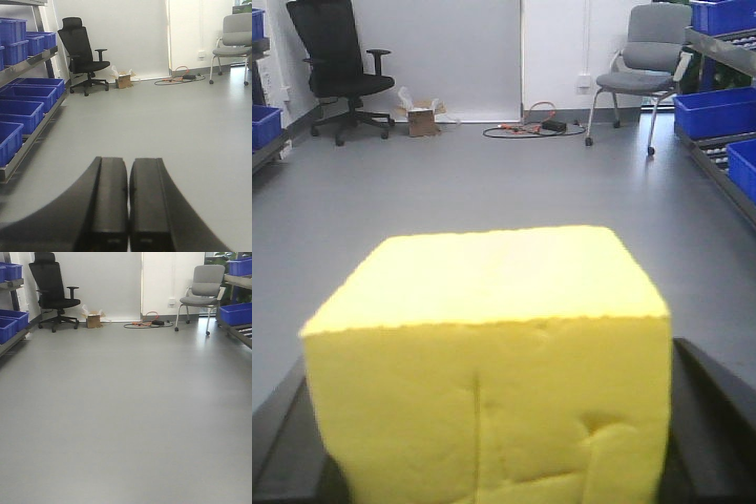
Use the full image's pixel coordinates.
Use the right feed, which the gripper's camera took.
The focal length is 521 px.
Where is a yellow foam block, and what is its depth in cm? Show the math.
Pixel: (488, 356)
Opposite edges: (305, 364), (671, 364)
Apparent span = 671 - 305 = 366 px
True span ≈ 5.5 cm
Distance from the camera = focal length * true span / apparent span = 521 * 5.5 / 366 = 7.8 cm
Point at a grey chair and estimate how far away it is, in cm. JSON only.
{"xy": [641, 62], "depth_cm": 356.6}
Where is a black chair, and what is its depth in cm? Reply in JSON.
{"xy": [340, 62], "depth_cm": 380.2}
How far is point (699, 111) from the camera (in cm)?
278.9
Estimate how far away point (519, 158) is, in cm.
333.0
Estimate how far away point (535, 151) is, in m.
3.447
